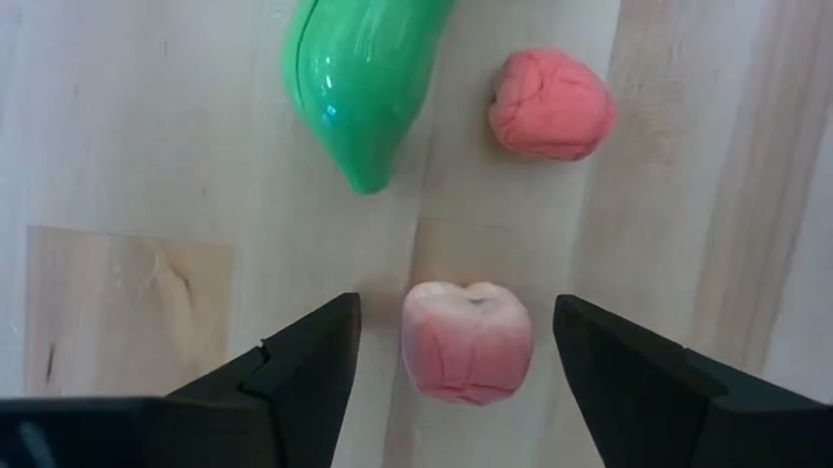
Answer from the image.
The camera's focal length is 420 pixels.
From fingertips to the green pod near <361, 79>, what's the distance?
6.2 centimetres

